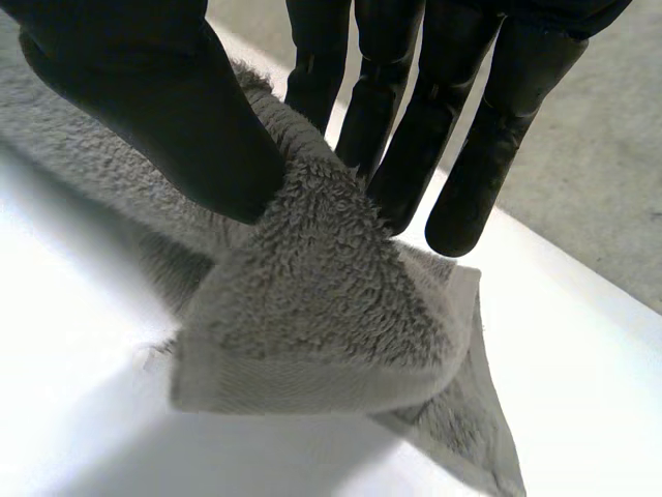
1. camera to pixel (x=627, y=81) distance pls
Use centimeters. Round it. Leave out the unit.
52
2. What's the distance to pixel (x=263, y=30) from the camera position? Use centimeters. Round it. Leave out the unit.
78
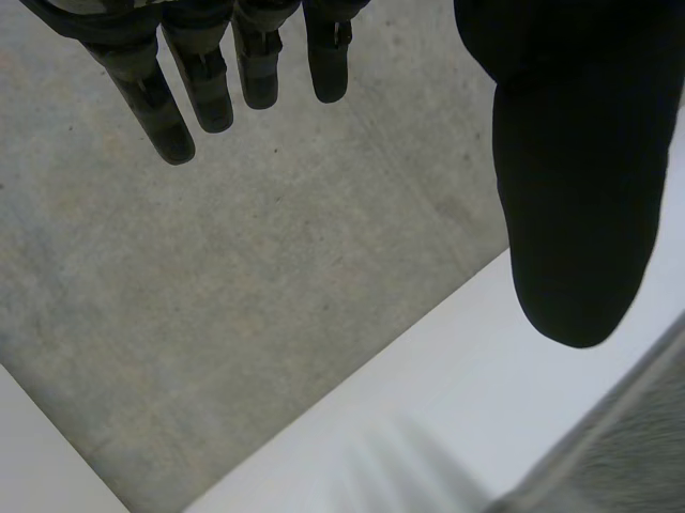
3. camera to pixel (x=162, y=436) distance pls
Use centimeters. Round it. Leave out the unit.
55
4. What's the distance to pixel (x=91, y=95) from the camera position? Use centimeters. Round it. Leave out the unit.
53
